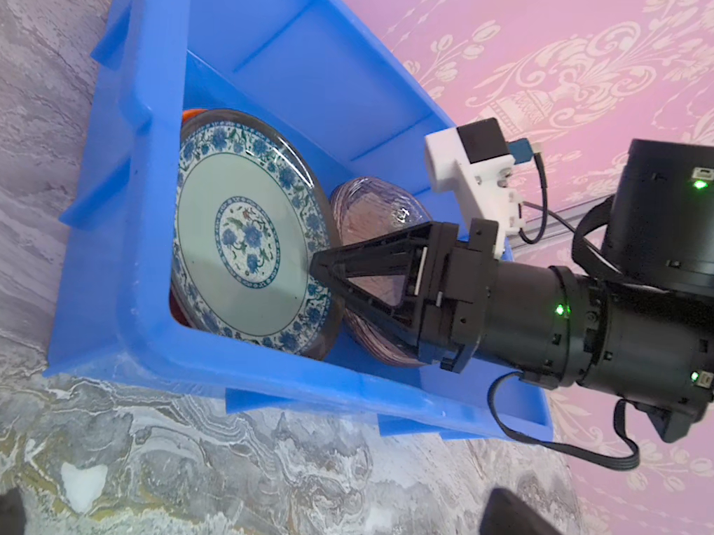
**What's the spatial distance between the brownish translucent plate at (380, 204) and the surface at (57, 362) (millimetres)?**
290 mm

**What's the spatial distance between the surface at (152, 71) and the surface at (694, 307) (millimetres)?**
268 mm

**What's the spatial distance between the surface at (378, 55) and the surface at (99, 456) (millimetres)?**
295 mm

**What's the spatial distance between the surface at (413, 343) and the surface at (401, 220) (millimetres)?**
172 mm

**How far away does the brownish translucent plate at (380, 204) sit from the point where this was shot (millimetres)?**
412 mm

